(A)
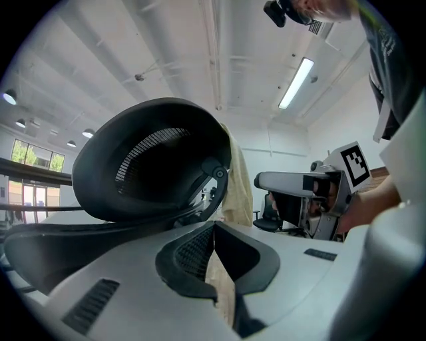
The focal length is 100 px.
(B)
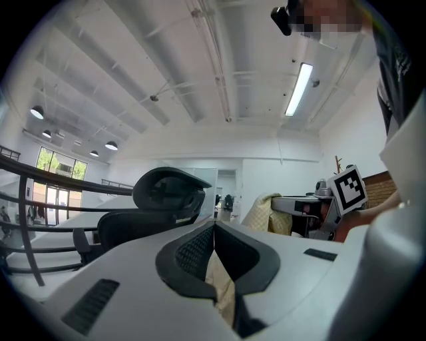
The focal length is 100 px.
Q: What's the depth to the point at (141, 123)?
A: Approximately 3.55 m.
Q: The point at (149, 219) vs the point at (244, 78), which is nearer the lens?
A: The point at (149, 219), I think.
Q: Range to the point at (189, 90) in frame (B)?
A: That's 2.23 m.
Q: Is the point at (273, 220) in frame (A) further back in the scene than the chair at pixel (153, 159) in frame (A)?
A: yes
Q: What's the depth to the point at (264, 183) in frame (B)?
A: Close to 2.45 m.
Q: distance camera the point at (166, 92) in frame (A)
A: Around 2.36 m.
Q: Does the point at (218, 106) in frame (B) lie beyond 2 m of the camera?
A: yes
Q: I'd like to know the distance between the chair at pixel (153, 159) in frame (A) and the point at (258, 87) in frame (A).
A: 2.90 m or so.
